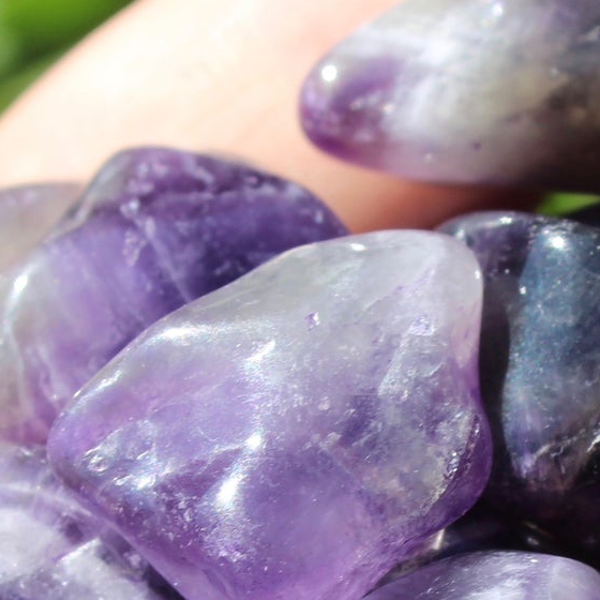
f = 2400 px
Does the camera see the translucent purple gemstone seen at [291, 434] from a shorter distance than pixel [83, 147]? Write 1 for yes and 0 for no.
1
How far is pixel [24, 155] from me, looking through this camera?
about 16.1 centimeters
I'd like the distance from the camera to pixel [571, 60].
about 14.3 centimeters
Pixel [356, 66] — depth?
about 14.5 centimeters
What's the length of the vector from pixel [571, 60] to the translucent purple gemstone seen at [291, 434]?
about 3.4 centimeters
